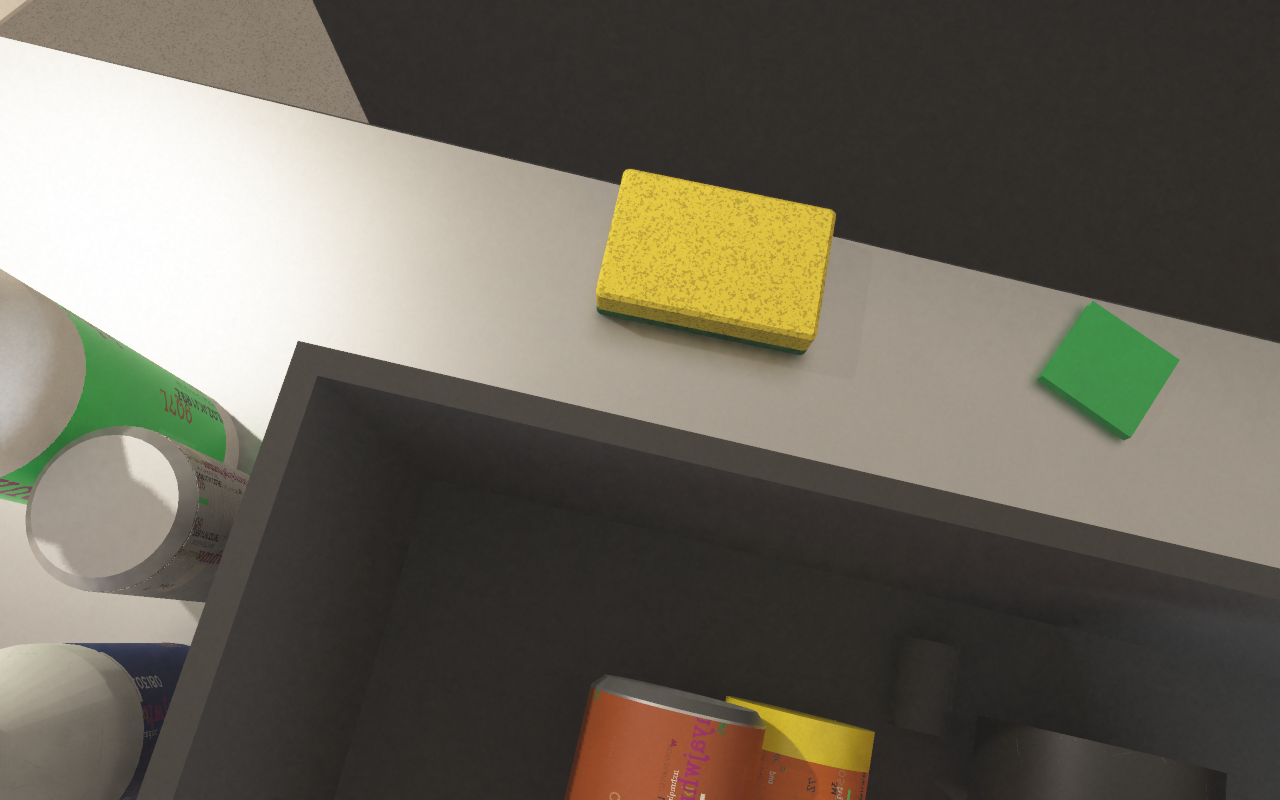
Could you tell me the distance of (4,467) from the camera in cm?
28.2

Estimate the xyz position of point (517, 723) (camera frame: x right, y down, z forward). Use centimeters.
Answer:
(-5.4, 14.1, 39.0)

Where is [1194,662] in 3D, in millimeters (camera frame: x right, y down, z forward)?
(253, 120, 407)

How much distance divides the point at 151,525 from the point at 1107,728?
39.6 centimetres

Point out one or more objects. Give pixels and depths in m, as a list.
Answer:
- tile [1108, 370]: 0.439 m

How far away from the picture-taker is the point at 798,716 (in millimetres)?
338

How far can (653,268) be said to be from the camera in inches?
16.68

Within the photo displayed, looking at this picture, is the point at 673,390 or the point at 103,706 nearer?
the point at 103,706

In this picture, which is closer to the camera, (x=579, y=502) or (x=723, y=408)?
(x=579, y=502)

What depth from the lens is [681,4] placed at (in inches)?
28.70

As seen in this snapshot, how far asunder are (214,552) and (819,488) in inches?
8.04

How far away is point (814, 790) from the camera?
33.1 centimetres

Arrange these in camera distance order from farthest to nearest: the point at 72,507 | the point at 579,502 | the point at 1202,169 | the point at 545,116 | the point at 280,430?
the point at 545,116 → the point at 1202,169 → the point at 579,502 → the point at 72,507 → the point at 280,430

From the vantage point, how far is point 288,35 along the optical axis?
4.615 feet

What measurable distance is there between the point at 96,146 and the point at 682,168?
0.620 m

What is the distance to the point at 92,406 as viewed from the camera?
0.989 feet

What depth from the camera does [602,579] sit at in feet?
1.338

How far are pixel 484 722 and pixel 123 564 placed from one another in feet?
0.565
